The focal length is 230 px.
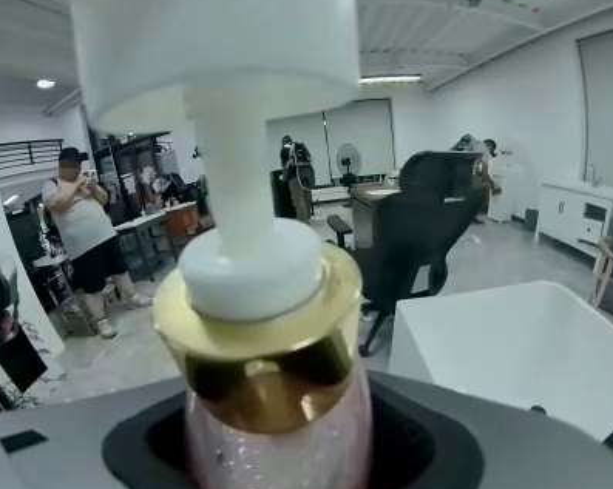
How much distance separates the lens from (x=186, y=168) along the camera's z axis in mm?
5509

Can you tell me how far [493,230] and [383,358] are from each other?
289.6 centimetres

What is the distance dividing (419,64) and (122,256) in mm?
5309

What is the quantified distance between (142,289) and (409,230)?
283.5 cm

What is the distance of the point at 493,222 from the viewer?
317.9cm

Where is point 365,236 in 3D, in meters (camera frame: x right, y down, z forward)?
(0.522, -0.071, 2.056)

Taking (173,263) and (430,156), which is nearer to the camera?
(430,156)

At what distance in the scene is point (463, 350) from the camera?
21.22 inches

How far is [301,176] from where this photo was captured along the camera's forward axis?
12.274 ft

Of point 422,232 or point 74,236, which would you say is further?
point 74,236

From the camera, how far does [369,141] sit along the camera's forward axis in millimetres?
5492

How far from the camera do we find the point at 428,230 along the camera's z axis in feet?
2.922

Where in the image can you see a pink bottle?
(275, 452)

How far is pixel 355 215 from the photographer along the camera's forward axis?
2314mm

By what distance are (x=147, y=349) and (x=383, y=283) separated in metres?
1.692

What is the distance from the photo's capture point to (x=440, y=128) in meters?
4.938

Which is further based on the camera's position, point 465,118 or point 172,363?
point 465,118

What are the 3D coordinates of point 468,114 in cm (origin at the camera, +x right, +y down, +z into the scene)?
(321.1, -257.2, 385.2)
